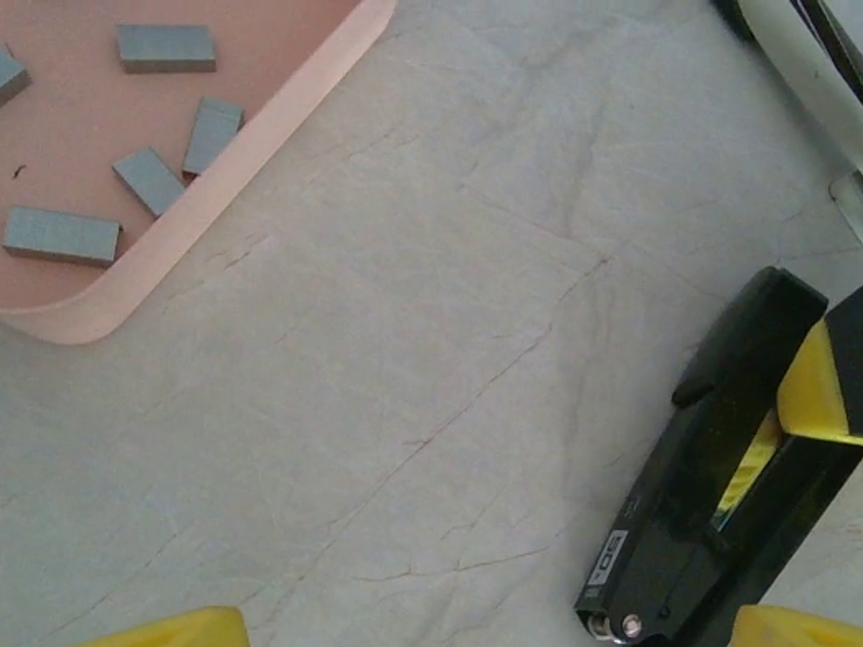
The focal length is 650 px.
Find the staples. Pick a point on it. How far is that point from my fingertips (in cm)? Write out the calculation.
Where the fingertips would meet: at (490, 641), depth ≈ 9.3 cm
Staples: at (60, 236), depth ≈ 17.8 cm
Ahead = object depth - fingertip depth = 17.8 - 9.3 = 8.5 cm
Right of the fingertips ≈ -11.9 cm
Down from the fingertips ≈ -8.0 cm
Straight-line distance = sqrt(ahead^2 + right^2 + down^2) = sqrt(8.5^2 + (-11.9)^2 + (-8.0)^2) = 16.7 cm
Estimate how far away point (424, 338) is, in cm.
20.9
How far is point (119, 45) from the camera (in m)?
0.20
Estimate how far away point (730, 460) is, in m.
0.21
